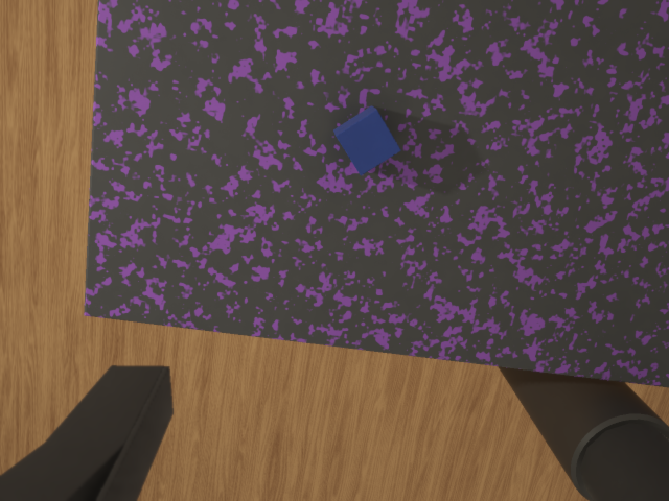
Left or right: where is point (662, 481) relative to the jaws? Right, judging by the image.
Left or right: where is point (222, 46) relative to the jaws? Left, judging by the image.
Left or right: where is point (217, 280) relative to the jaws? Left, judging by the image.
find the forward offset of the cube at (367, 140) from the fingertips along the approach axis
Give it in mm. Approximately 294 millimeters.
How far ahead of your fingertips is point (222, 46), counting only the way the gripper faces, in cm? Around 32.2 centimeters forward.
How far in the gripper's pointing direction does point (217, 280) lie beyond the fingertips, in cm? Approx. 32.1 centimeters.
